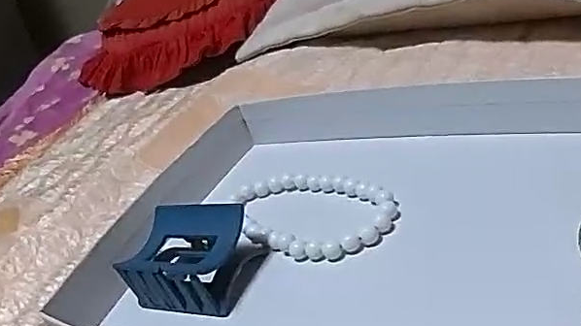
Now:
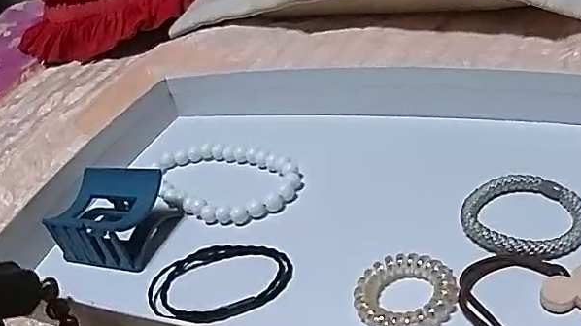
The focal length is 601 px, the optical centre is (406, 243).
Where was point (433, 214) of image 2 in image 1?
[550, 242]
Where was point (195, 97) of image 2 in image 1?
[270, 124]
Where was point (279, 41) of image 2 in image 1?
[353, 60]
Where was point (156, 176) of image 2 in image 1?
[237, 211]
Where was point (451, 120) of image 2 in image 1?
[551, 136]
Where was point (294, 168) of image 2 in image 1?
[388, 196]
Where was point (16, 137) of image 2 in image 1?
[80, 173]
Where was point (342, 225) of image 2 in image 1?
[447, 258]
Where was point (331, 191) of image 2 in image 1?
[431, 220]
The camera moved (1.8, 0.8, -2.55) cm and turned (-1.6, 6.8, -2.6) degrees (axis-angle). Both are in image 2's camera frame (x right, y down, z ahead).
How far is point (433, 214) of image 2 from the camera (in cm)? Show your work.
In image 1: (550, 242)
Lens distortion: small
Without the rotation = (550, 242) rotated by (1.6, -6.8, 2.6) degrees = (477, 230)
Disparity in x = 477 − 433 = 44 px
Pixels from centre = 477 − 406 = 71 px
Depth = (focal length × move right − pixels from centre × move ahead) ÷ disparity = (601 × 1.8 − 71 × (-2.55)) ÷ 44 = (1081.8 − (-181.05)) ÷ 44 = 1262.85 ÷ 44 = 28.7 cm
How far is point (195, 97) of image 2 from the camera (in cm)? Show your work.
In image 1: (270, 124)
Lens distortion: too large to triangulate
Depth ≈ 41.0 cm
